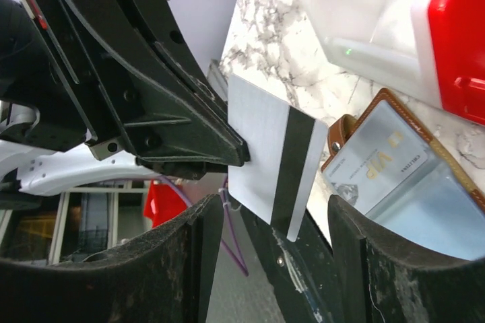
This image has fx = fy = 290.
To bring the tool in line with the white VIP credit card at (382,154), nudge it right.
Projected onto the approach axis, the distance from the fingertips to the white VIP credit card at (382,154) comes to 7.0 cm.
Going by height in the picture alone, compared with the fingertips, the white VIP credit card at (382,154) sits higher.
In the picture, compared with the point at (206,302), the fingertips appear higher.
